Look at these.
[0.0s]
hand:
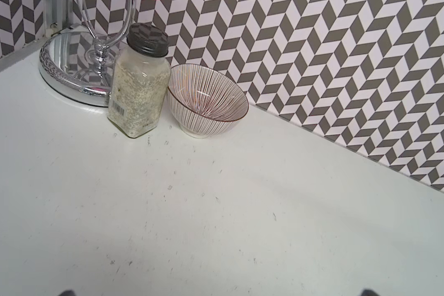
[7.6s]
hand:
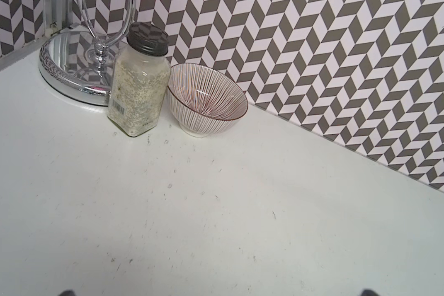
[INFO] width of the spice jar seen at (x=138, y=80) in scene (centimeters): 5.8
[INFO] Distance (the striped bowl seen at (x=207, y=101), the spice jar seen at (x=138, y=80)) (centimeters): 14.1
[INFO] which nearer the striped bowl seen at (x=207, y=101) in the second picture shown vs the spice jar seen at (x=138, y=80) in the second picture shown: spice jar
